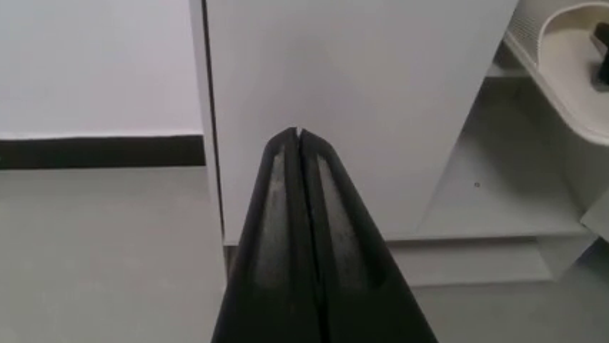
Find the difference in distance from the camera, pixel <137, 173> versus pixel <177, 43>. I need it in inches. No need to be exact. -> 5 in.
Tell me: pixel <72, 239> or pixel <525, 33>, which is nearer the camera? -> Pixel <525, 33>.
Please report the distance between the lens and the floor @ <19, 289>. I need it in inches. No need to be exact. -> 22 in.
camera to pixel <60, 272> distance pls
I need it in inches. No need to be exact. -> 23 in.
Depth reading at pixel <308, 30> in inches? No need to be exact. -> 12 in.
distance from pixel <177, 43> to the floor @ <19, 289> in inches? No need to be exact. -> 15 in.
